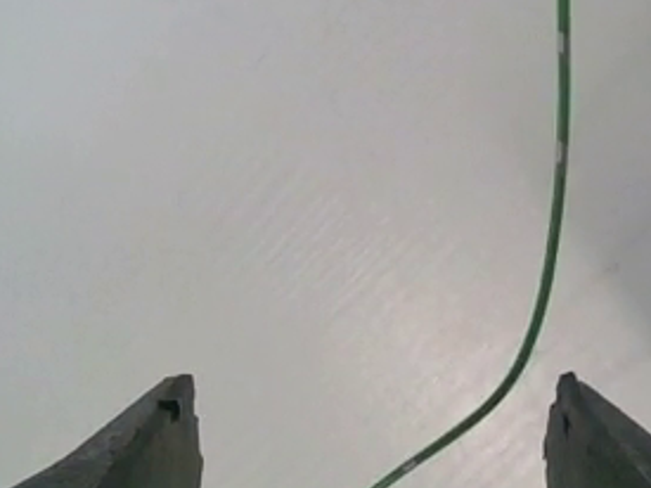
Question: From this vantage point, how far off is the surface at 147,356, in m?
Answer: 0.268

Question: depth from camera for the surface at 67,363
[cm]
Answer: 29.1

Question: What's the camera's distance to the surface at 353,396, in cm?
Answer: 22.4

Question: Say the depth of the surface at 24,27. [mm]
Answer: 313

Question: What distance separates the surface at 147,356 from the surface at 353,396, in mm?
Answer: 69

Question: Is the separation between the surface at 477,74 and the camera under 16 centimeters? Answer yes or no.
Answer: no

